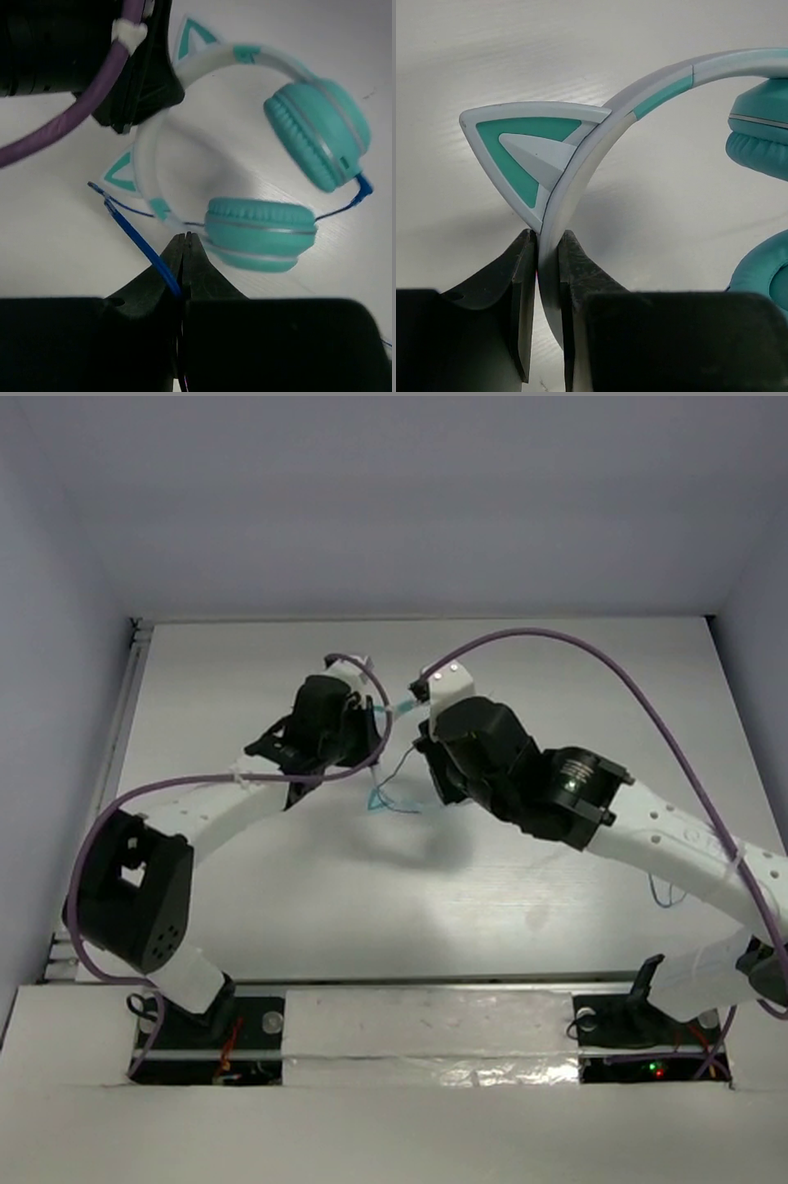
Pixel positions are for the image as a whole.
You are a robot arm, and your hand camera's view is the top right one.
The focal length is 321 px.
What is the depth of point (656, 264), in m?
0.293
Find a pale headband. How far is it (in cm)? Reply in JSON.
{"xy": [594, 139], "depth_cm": 11.1}
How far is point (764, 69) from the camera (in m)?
0.109
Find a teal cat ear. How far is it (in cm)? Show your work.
Pixel: (521, 147)
Endpoints: (471, 110), (566, 166)
Apparent size = sqrt((566 - 471)^2 + (166 - 110)^2) = 110 px
Real size ≈ 3.8 cm
Distance from the camera = focal length * real size / apparent size = 321 * 3.8 / 110 = 11.1 cm
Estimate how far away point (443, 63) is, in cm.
24.3
